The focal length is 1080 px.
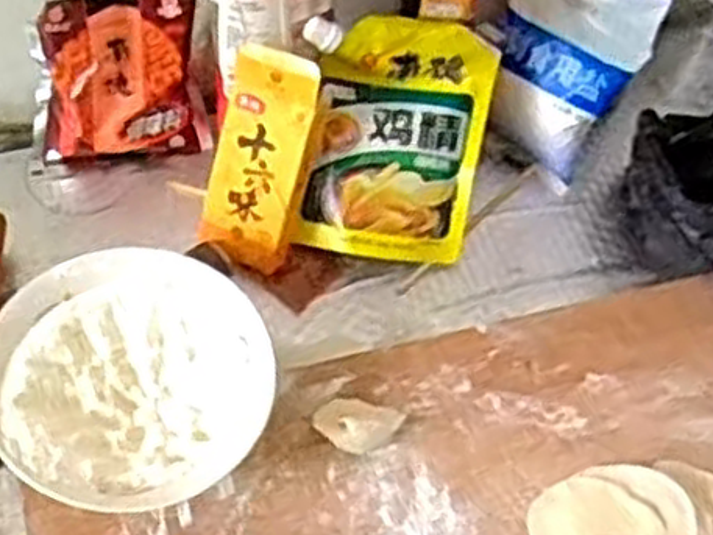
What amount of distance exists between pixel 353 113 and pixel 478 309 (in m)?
0.158

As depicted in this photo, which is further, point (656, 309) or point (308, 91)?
point (656, 309)

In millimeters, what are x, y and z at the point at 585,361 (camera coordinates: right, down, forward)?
(142, 59, 723)

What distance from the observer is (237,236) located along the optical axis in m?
0.737

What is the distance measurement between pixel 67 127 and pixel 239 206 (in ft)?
0.497

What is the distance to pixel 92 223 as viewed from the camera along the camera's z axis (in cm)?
76.9

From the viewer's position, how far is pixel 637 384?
2.353ft

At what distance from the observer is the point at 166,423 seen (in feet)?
2.101

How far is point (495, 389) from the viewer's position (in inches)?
27.62

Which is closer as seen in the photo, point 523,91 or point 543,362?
point 543,362

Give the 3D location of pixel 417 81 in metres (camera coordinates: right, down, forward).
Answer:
(0.039, -0.125, 0.746)

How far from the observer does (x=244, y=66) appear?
0.688 meters

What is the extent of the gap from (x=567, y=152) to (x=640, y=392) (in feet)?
0.617

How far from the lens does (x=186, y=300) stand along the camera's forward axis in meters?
0.670

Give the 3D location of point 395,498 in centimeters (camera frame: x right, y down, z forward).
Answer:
(2.2, 13.7, 65.5)

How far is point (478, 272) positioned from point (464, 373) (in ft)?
0.321

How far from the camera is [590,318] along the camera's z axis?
2.436 feet

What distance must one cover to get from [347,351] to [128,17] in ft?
0.904

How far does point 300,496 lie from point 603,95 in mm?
351

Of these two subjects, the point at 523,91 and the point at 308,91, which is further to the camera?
the point at 523,91

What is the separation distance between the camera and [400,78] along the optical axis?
2.436ft
